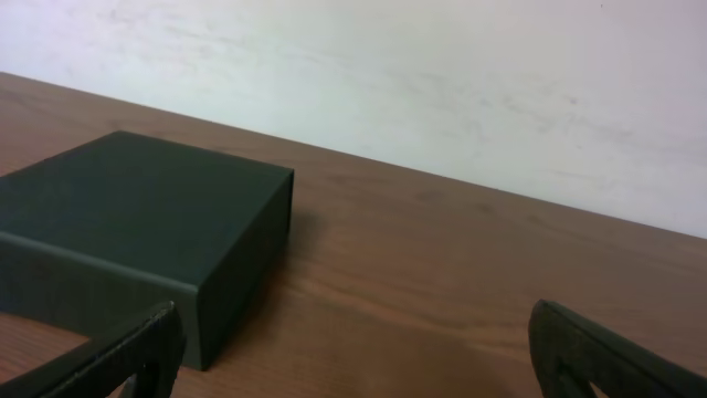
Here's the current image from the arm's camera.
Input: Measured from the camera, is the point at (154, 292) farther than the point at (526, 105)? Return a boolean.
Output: false
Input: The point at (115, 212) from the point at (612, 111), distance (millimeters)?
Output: 632 millimetres
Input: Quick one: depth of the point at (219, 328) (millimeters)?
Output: 260 millimetres
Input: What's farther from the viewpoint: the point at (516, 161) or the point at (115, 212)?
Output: the point at (516, 161)
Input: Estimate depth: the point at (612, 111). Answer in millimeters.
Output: 522 millimetres
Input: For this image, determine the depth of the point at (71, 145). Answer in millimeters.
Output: 507 millimetres
